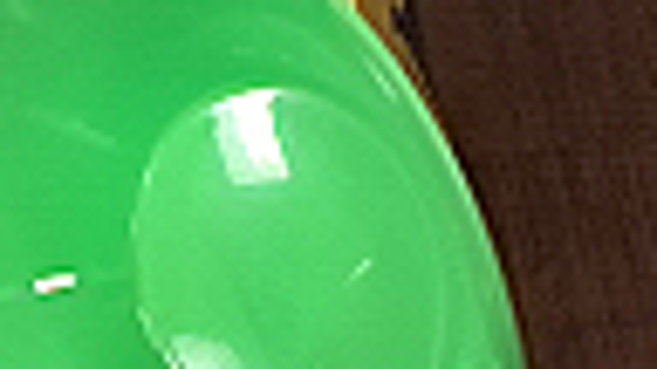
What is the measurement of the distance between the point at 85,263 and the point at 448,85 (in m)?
0.934

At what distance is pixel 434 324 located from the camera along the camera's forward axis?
0.481 ft

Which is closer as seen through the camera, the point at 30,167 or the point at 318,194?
the point at 318,194

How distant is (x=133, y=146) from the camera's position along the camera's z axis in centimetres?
20.0

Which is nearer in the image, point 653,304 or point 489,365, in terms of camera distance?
point 489,365

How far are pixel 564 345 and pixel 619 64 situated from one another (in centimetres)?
46.4

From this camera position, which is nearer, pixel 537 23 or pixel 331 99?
pixel 331 99

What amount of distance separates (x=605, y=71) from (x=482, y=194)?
0.951 ft

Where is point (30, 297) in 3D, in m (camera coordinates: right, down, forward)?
(-0.089, 0.034, 0.200)

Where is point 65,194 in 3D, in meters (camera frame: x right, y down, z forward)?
(-0.080, 0.003, 0.200)

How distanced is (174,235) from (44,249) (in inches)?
1.54

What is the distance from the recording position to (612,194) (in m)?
0.958

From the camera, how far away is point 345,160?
0.161 metres

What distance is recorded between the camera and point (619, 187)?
3.133 ft

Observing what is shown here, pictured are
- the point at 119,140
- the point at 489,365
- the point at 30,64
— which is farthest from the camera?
the point at 119,140

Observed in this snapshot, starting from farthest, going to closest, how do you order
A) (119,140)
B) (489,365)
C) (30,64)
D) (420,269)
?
(119,140), (30,64), (420,269), (489,365)

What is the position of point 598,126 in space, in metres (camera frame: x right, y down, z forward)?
(0.443, -0.095, 0.974)

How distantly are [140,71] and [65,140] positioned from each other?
3.3 cm

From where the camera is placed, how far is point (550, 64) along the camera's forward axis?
1.010m

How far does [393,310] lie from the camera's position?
15.7 cm

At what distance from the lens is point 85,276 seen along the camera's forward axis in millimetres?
207

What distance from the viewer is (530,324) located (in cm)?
98.7

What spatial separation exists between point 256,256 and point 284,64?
0.058 metres
